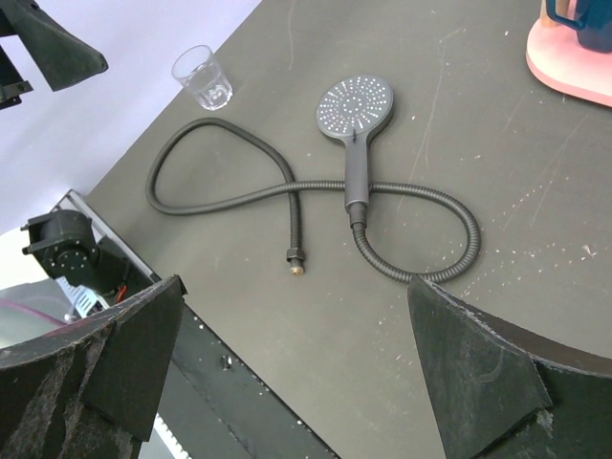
Question: Where in the image do you see the brass-tipped fitting, and how far from the camera (in meters)?
Answer: (295, 263), 0.476m

